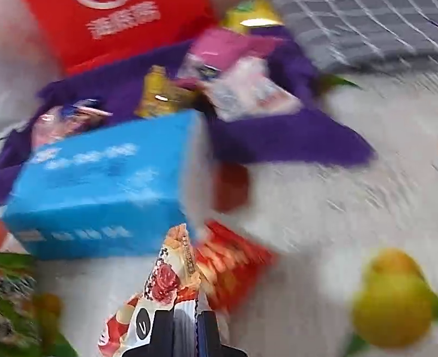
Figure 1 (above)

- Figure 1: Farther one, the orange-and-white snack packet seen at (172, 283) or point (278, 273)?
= point (278, 273)
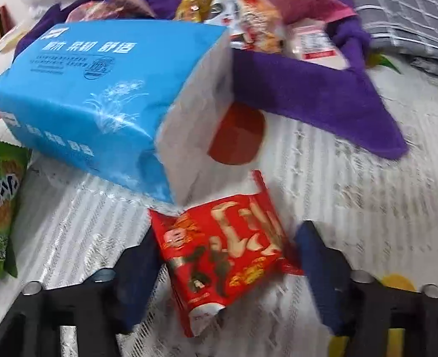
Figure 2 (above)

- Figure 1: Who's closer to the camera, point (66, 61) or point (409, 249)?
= point (409, 249)
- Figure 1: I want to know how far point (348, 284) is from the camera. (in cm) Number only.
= 17.8
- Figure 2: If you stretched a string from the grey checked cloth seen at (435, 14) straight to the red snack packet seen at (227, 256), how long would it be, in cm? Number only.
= 37.8
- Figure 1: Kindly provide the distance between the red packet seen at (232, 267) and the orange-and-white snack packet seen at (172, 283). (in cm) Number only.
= 6.5
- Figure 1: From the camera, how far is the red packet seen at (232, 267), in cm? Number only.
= 17.9
